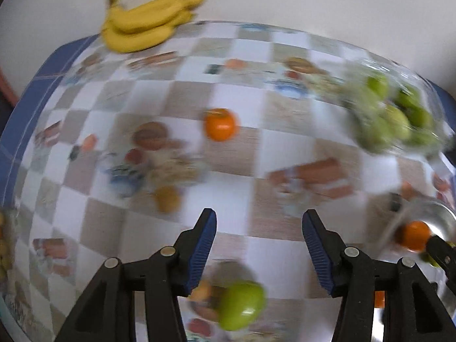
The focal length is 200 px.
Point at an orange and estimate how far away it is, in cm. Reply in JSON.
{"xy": [220, 120], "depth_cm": 20.0}
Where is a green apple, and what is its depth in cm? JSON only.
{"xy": [241, 302], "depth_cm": 13.1}
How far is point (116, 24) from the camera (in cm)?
23.8
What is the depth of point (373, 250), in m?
0.184
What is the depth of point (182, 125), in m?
0.227
